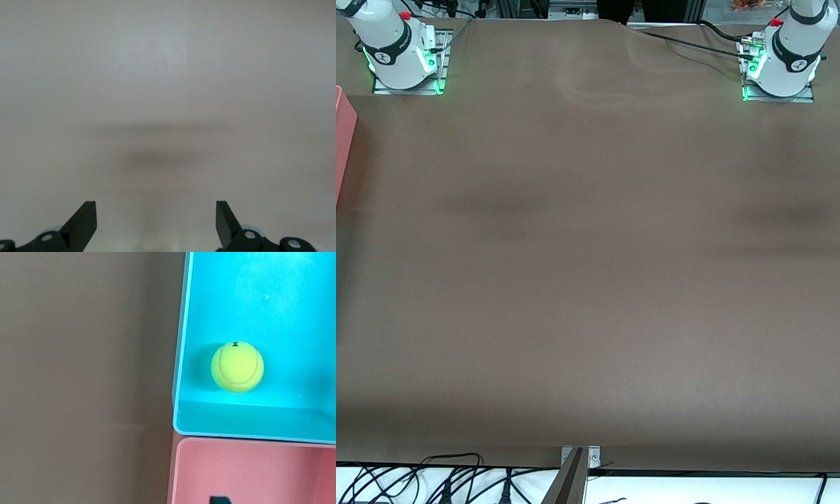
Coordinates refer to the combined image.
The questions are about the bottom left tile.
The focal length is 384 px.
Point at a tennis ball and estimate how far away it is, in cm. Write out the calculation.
Position in the image: (237, 367)
Endpoints: (211, 367), (264, 367)
Size in the image = 264 - 211 = 53 px
Actual size ~ 6.5 cm
Distance from the camera = focal length * actual size / size in the image = 384 * 6.5 / 53 = 47.1 cm
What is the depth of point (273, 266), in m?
0.501
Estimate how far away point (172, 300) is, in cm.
50.8
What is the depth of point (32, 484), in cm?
56.4
